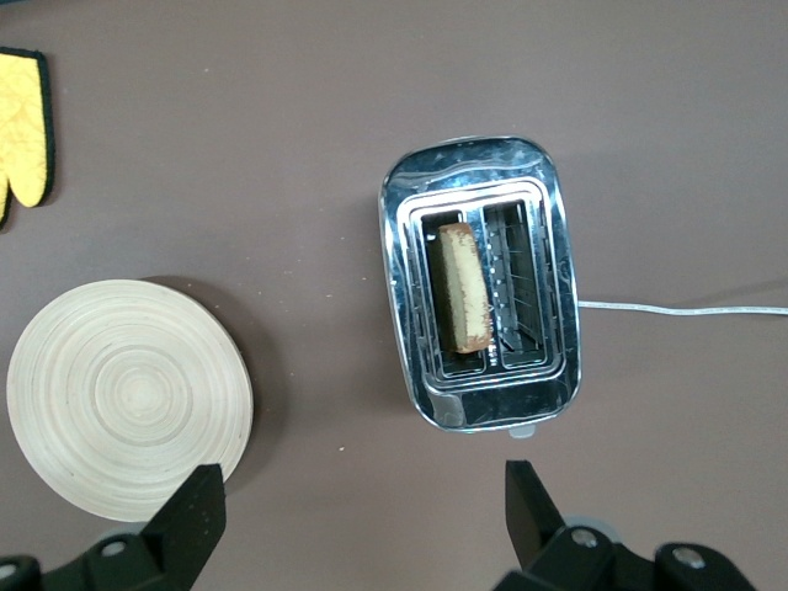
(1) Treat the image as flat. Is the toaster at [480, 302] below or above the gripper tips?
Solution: The toaster at [480, 302] appears above the gripper tips in the image.
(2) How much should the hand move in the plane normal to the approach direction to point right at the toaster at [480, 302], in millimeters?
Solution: The gripper should go 75 mm to the right and 34 mm up.
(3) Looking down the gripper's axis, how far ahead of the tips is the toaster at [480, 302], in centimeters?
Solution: Around 19.4 cm forward.
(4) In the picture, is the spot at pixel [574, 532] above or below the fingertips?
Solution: The spot at pixel [574, 532] appears below the fingertips in the picture.
